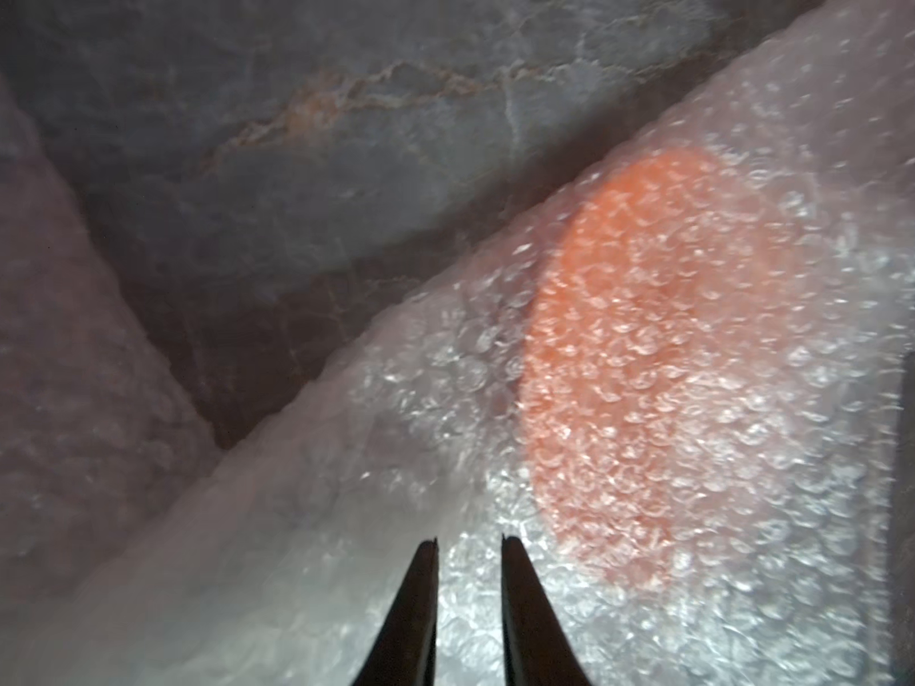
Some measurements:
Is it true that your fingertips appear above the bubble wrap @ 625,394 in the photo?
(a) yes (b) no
b
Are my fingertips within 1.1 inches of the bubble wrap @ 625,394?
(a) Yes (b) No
b
